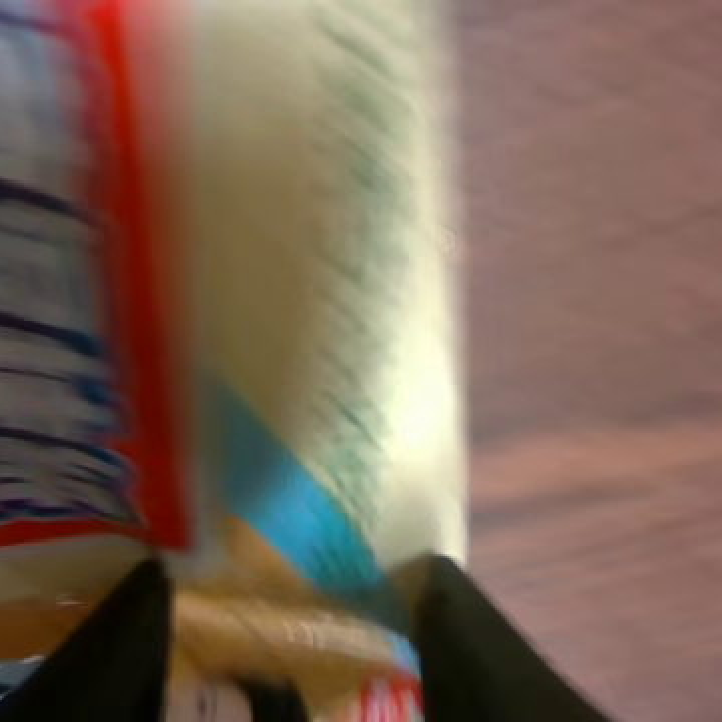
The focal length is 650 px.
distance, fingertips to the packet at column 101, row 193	6 cm
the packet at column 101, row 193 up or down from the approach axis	up
